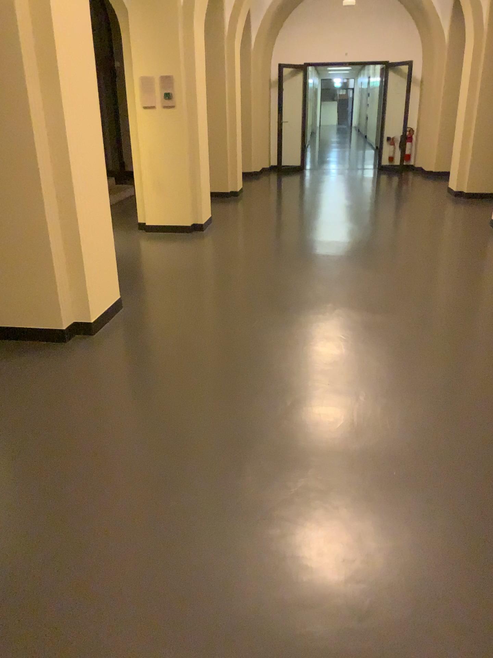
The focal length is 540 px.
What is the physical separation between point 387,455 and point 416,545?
1.69 feet

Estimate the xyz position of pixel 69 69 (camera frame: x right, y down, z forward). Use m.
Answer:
(-1.03, -1.47, 3.17)

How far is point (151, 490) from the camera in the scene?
84.0 inches

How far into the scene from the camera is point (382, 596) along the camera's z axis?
1671 mm

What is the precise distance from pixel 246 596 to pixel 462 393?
1669 millimetres

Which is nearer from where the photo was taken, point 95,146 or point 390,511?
point 390,511

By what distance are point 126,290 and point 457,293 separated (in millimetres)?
2642

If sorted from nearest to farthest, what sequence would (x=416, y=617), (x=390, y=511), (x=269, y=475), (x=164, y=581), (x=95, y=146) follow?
(x=416, y=617) → (x=164, y=581) → (x=390, y=511) → (x=269, y=475) → (x=95, y=146)

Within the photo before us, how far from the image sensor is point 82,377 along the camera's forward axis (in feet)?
9.88

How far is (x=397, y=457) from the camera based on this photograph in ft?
7.61

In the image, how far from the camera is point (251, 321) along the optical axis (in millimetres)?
3781

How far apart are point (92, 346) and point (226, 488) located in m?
1.60

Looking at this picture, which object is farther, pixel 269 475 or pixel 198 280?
pixel 198 280

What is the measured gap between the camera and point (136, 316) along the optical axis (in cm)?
389

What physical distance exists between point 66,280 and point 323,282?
82.7 inches

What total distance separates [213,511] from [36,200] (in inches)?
84.7

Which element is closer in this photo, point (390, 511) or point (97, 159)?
point (390, 511)

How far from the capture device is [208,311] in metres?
3.97

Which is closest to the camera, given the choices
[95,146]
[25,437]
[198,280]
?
[25,437]

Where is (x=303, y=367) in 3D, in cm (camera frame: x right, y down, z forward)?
(33, 26, 311)

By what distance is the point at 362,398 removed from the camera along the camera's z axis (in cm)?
279

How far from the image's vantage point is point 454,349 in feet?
10.9

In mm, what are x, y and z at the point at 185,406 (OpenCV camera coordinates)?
(-304, 423, 2729)
